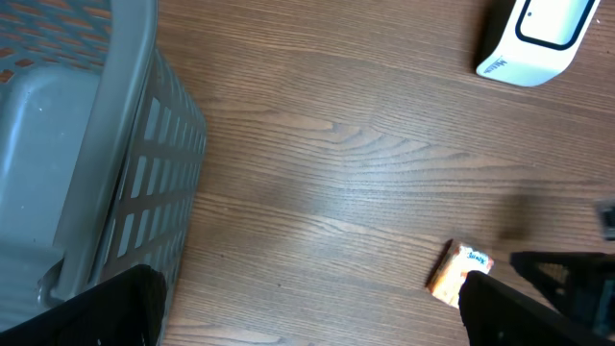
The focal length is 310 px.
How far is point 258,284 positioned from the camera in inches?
15.75

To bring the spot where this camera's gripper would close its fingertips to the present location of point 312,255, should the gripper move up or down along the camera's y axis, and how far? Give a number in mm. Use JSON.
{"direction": "down", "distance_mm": 71}

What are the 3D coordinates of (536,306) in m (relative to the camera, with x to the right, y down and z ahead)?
(0.052, 0.030, 0.071)

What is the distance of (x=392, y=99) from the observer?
0.412m

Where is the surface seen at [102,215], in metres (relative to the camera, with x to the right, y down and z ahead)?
(-0.079, 0.016, 0.119)

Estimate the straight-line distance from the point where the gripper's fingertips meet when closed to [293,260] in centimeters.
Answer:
31.7

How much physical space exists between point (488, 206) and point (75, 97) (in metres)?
0.538

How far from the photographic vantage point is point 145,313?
8.9 cm

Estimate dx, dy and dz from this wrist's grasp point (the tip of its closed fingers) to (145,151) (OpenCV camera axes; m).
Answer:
(-0.098, -0.047, 0.092)

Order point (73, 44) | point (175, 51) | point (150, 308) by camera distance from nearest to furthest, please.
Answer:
point (150, 308) → point (73, 44) → point (175, 51)

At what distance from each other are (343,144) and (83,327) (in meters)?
0.362

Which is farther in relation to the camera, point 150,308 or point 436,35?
point 436,35

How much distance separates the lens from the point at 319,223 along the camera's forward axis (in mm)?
405

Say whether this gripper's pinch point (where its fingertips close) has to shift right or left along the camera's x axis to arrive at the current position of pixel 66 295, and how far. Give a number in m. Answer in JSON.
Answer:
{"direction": "left", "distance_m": 0.089}

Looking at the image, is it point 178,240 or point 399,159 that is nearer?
point 178,240

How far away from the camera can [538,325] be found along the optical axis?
0.065 meters

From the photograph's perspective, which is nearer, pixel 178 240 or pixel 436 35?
pixel 178 240

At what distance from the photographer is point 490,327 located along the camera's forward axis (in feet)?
0.268

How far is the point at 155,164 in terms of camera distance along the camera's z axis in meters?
0.210

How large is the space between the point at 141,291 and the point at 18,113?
41.4cm

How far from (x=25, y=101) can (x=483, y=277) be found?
0.482m

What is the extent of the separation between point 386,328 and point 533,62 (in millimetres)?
372

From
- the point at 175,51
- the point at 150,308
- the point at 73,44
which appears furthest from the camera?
the point at 175,51

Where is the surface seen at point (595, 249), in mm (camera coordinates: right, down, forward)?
(389, 102, 419)

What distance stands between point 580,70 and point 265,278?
0.510m

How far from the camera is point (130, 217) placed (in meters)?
0.183

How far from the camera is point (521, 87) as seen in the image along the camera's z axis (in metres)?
0.420
